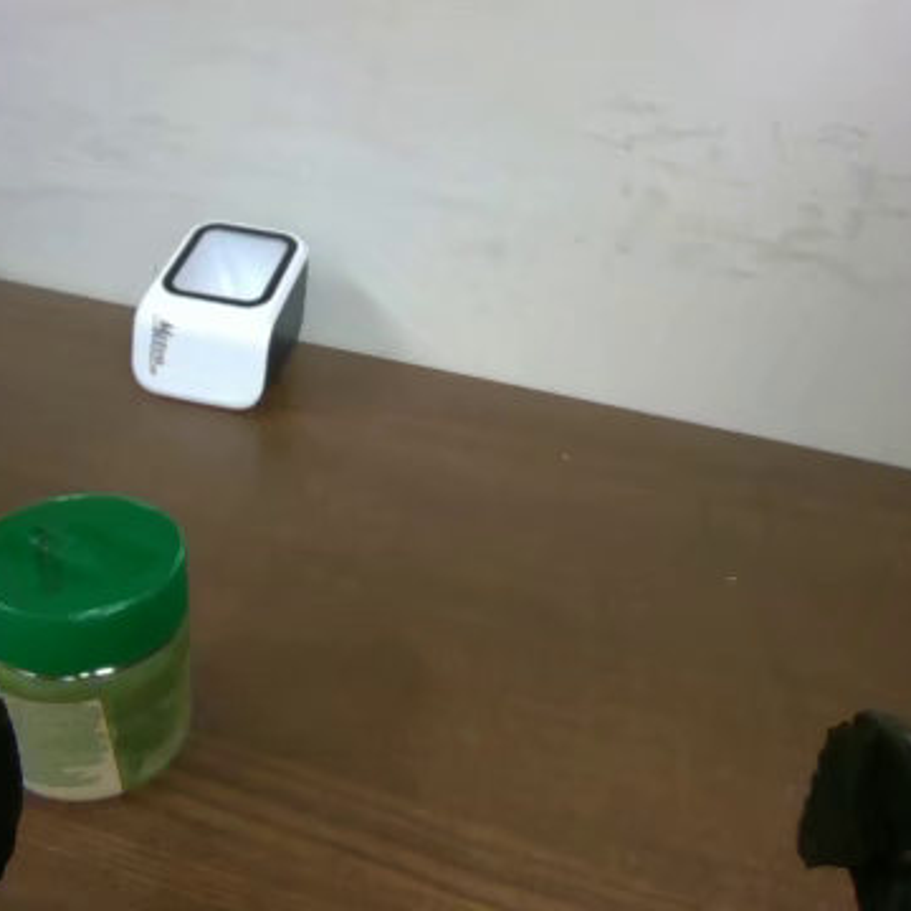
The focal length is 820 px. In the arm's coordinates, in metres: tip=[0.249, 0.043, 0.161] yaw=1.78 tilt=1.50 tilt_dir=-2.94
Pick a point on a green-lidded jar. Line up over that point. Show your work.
Green-lidded jar: at (77, 560)
Where the gripper would land: below the picture
Error right in the picture ≈ -0.095 m
Error up in the picture ≈ 0.144 m
Picture right, in the arm's axes = (cos(yaw), sin(yaw)) = (cos(1.78), sin(1.78)) = (-0.208, 0.978)
Picture up, in the arm's axes = (-sin(yaw), cos(yaw)) = (-0.978, -0.208)
Move = error right · picture right + error up · picture up = -0.095 · (-0.208, 0.978) + 0.144 · (-0.978, -0.208) = (-0.121, -0.123) m
Goal = tip + move = (0.249, 0.043) + (-0.121, -0.123) = (0.128, -0.080) m
Length of the move = √((-0.121)² + (-0.123)²) = 0.173 m
Lined up to begin with (within 0.02 m)? 0.173 ≥ 0.02, so no
